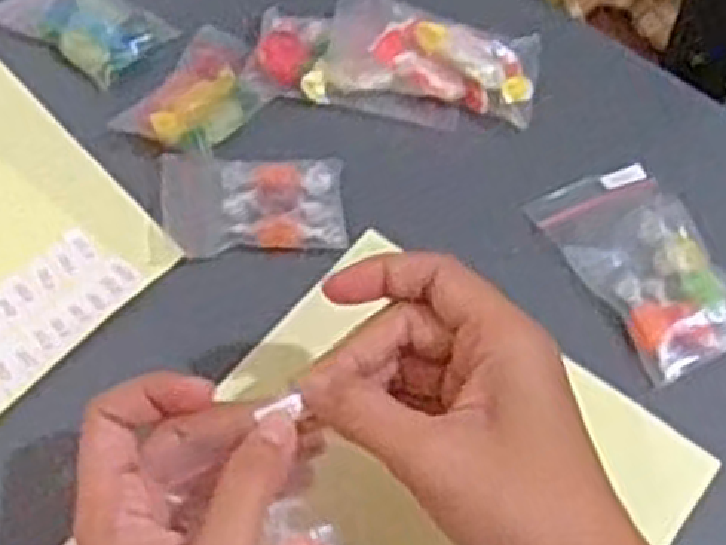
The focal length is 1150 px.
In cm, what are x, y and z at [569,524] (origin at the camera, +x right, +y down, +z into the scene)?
(5.8, 7.0, 32.0)

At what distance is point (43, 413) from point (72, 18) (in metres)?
0.195

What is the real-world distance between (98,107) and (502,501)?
0.272 meters

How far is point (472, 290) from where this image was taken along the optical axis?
1.135ft

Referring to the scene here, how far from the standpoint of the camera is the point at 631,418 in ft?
1.414

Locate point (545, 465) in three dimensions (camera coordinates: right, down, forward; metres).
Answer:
(0.052, 0.055, 0.324)

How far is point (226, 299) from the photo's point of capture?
44.9 centimetres

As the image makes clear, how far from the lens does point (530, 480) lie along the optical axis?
1.058 feet

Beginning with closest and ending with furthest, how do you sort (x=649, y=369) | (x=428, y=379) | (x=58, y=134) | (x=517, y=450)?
(x=517, y=450) → (x=428, y=379) → (x=649, y=369) → (x=58, y=134)

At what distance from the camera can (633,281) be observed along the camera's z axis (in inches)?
18.02

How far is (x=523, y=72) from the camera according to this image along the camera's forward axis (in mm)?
512

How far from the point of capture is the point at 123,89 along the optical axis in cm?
50.5

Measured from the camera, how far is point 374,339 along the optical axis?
0.360 meters

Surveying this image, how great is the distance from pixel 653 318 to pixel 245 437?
0.604ft

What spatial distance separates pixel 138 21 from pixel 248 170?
0.107m

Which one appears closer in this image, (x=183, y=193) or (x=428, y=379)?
(x=428, y=379)

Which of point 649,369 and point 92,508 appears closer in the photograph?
point 92,508

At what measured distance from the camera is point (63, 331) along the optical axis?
0.440 metres

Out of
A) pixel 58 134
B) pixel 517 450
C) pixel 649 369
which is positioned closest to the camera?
pixel 517 450

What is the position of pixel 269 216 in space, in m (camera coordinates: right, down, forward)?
(-0.038, -0.023, 0.466)

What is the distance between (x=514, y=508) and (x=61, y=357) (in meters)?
0.196
